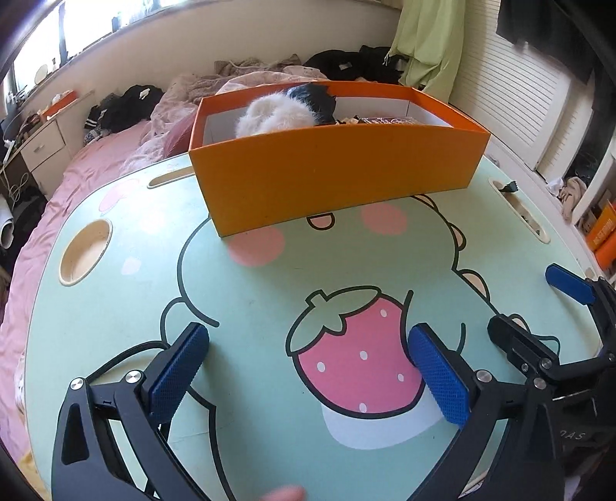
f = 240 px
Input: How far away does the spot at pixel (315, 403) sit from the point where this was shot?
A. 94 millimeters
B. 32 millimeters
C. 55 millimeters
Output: A
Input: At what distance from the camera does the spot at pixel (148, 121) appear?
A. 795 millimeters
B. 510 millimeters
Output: A
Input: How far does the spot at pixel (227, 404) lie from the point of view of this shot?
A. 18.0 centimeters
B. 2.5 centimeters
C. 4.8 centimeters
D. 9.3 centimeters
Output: D
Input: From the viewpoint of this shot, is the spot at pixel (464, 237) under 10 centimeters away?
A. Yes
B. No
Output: B
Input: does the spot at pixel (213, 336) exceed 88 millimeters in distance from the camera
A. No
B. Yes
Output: B
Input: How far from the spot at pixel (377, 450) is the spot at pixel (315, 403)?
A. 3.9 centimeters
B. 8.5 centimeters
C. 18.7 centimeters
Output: A
